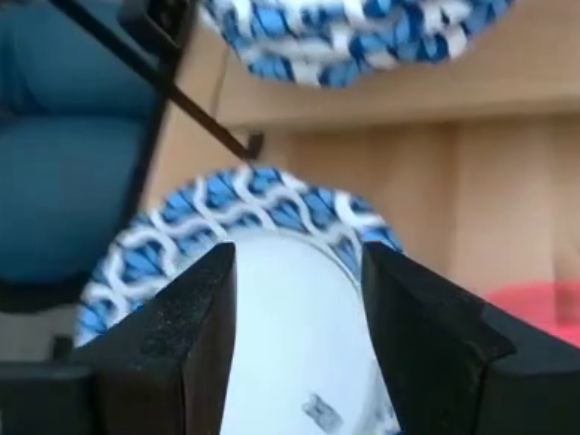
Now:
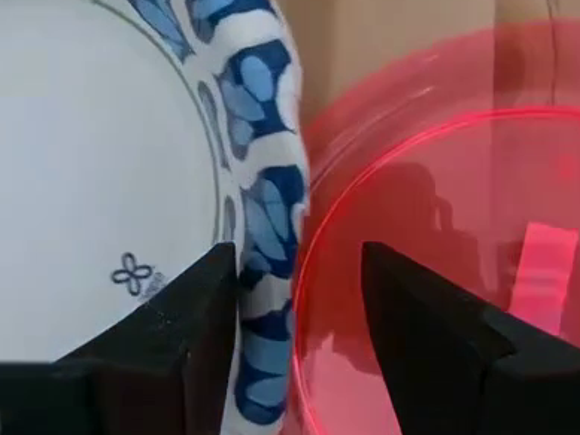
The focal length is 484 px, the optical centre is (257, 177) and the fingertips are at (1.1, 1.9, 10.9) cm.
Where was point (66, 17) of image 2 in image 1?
[300, 250]
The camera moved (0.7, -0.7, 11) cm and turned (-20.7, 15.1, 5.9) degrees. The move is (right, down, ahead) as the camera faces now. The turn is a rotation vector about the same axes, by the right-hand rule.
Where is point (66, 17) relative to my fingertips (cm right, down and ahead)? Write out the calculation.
Same point in image 1: (300, 250)
Lens distortion: small
With the camera's turn undone = (300, 250) rotated by (20.7, -15.1, -5.9) degrees = (168, 74)
Disparity in x = 168 − 66 = 102 px
Pixels from centre = 168 − 257 = -89 px
Depth = (focal length × move right − pixels from centre × move ahead) / disparity = (484 × 0.7 − (-89) × 11) / 102 = (338.8 − (-979)) / 102 = 1317.8 / 102 = 12.9 cm
Right of the camera = (x − centre x) × depth / focal length = (66 − 257) × 12.9 / 484 = -5.1 cm
Down from the camera = (y − centre y) × depth / focal length = (17 − 177) × 12.9 / 484 = -4.3 cm
From the fingertips = (right, down, depth) − fingertips = (-5.1, -4.3, 12.9) − (1.1, 1.9, 10.9) = (-6.2, -6.2, 2.0) cm
Would the fingertips close on that exact spot? no
